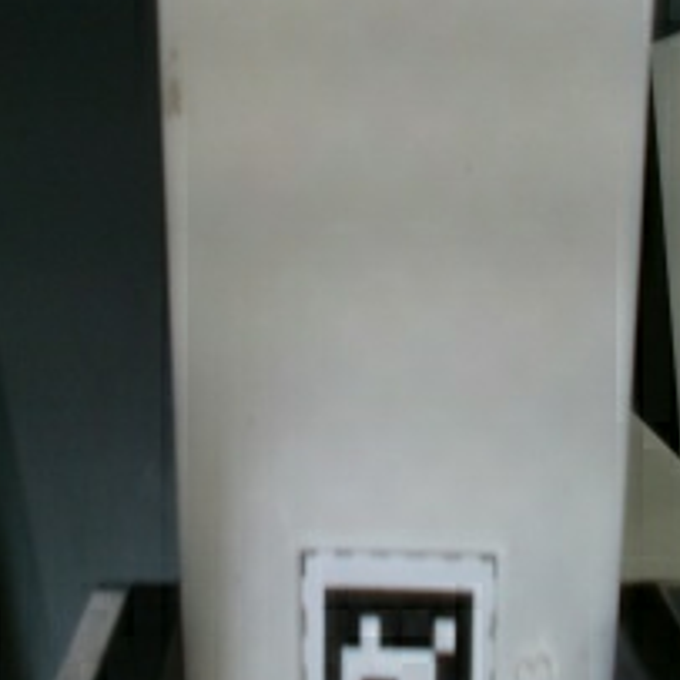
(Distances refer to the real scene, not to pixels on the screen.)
From pixel <212, 607> to pixel <239, 5> it is 4.3cm.
The distance between the lens and pixel <279, 226> is 6.5cm.
Comparing pixel <591, 236> with pixel <11, 406>, the object at greater depth is pixel <11, 406>.
Measured from the camera, pixel <547, 594> is 6.8cm away.
Measured from the camera, pixel <212, 607> is 7.1cm away.
The distance between the lens and pixel <336, 313> is 6.6cm.
